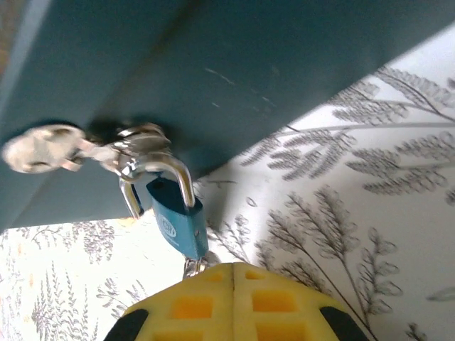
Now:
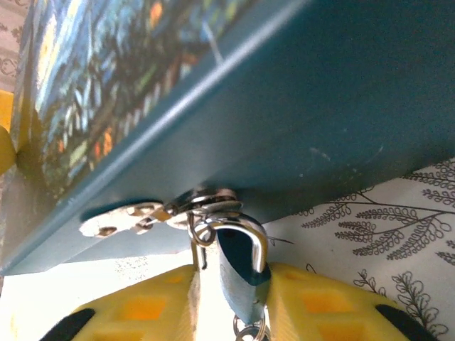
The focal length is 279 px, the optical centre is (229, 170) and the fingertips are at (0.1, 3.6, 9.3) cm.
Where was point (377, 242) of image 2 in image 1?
[301, 165]
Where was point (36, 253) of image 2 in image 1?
out of view
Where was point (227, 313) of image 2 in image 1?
[179, 259]
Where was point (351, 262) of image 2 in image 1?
[282, 188]
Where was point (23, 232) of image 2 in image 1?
out of view
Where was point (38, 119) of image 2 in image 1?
out of view
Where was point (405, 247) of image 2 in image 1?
[323, 165]
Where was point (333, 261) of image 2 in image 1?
[268, 190]
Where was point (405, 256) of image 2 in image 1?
[324, 172]
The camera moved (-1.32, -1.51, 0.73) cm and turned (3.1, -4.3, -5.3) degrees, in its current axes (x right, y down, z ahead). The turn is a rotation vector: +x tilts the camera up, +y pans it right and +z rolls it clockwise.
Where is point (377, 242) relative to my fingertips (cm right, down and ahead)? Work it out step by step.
Match in image 1: (301, 165)
Lens distortion: small
With the camera's turn undone = (301, 165) rotated by (-3.1, 4.3, 5.3) degrees = (323, 188)
Disparity in x = 323 - 377 = -54 px
Pixels from centre = 323 - 229 = 94 px
Depth = (focal length * move right - pixels from centre * move ahead) / disparity = (279 * (-1.32) - 94 * 0.73) / (-54) = (-368.28 - 68.62) / (-54) = -436.9 / (-54) = 8.1 cm
Right of the camera = (x - centre x) * depth / focal length = (377 - 229) * 8.1 / 279 = 4.3 cm
Down from the camera = (y - centre y) * depth / focal length = (242 - 170) * 8.1 / 279 = 2.1 cm
Offset = (right, down, depth) - fingertips = (4.3, 2.1, 8.1) - (0.1, 3.6, 9.3) = (4.2, -1.5, -1.2) cm
Between the fingers? maybe
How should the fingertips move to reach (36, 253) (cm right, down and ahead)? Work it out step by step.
Match in image 1: out of view, so can't triangulate
Depth ≈ 7.7 cm
Right of the camera = (x - centre x) * depth / focal length = (36 - 229) * 7.7 / 279 = -5.3 cm
Down from the camera = (y - centre y) * depth / focal length = (253 - 170) * 7.7 / 279 = 2.3 cm
Offset = (right, down, depth) - fingertips = (-5.3, 2.3, 7.7) - (0.1, 3.6, 9.3) = (-5.4, -1.3, -1.6) cm
Between the fingers? no
